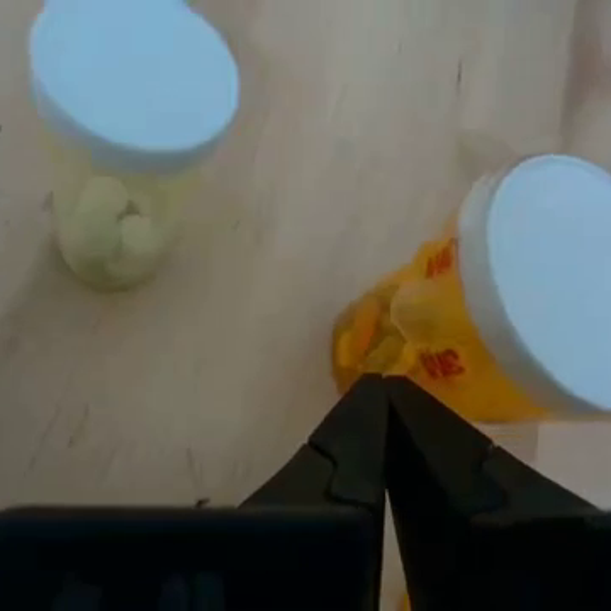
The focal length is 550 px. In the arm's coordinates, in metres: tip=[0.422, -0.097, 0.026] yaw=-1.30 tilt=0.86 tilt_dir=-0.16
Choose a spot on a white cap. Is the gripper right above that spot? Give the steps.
White cap: pixel (576, 291)
Where the gripper would land: (390, 406)
Offset right in the picture ≈ 0.012 m
Offset up in the picture ≈ 0.011 m
Picture right, in the arm's axes = (cos(yaw), sin(yaw)) = (cos(-1.30), sin(-1.30)) = (0.267, -0.964)
Picture up, in the arm's axes = (-sin(yaw), cos(yaw)) = (0.964, 0.267)
Move = offset right * picture right + offset up * picture up = 0.012 * (0.267, -0.964) + 0.011 * (0.964, 0.267) = (0.014, -0.009) m
Goal = tip + move = (0.422, -0.097) + (0.014, -0.009) = (0.436, -0.106) m
Distance to move = sqrt(0.014^2 + (-0.009)^2) = 0.017 m
Lined up (within 0.02 m)? 0.017 < 0.02, so yes
